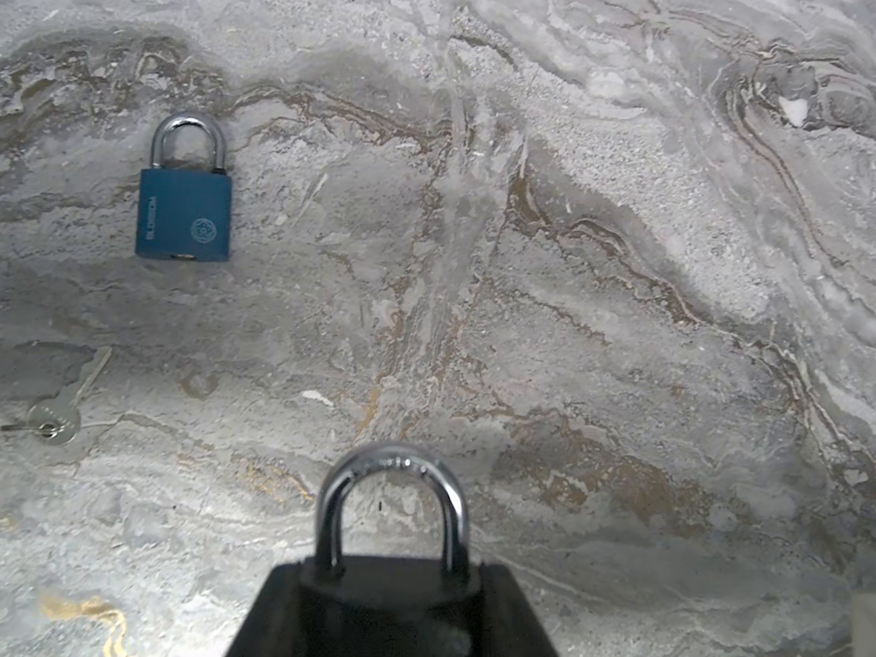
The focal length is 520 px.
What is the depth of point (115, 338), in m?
0.219
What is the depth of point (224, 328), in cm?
22.9
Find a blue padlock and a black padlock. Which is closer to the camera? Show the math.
Blue padlock: pixel (184, 212), depth ≈ 21.8 cm
Black padlock: pixel (389, 613), depth ≈ 7.6 cm
Depths: 7.6 < 21.8
Closer to the camera: black padlock
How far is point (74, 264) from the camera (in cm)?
22.0
